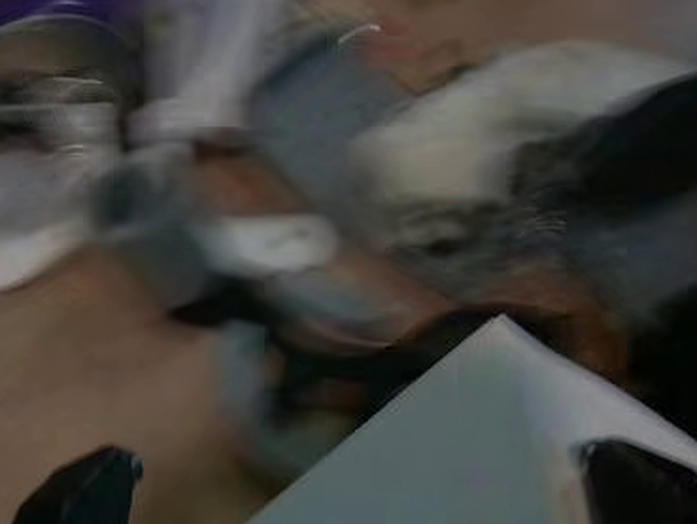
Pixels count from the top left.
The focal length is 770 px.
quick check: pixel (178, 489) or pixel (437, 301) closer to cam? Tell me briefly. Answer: That would be pixel (178, 489).
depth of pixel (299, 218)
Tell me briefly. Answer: That's 0.189 m.
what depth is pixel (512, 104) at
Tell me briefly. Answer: It's roughly 0.185 m from the lens.
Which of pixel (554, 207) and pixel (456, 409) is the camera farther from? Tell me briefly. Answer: Probably pixel (554, 207).
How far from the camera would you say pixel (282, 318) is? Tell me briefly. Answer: I'd estimate 0.173 m.
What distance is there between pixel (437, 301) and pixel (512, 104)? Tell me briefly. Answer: approx 0.048 m
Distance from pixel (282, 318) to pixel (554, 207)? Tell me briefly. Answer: Roughly 0.068 m.
